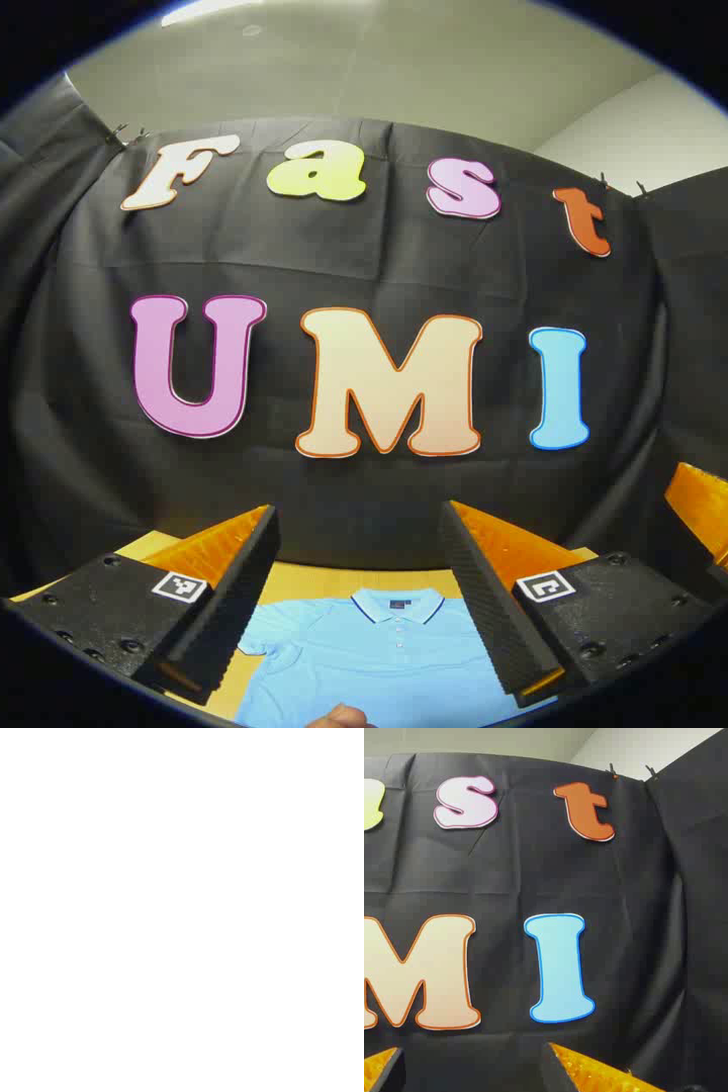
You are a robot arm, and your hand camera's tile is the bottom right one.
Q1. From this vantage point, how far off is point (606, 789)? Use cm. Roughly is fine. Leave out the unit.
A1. 110

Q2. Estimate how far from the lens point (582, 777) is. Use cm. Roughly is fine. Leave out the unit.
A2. 109

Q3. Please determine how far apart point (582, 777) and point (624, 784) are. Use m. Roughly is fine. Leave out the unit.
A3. 0.23

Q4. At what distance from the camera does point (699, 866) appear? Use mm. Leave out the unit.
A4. 896

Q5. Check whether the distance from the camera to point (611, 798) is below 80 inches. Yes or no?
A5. Yes

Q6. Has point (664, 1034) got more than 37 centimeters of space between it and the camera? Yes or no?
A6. Yes

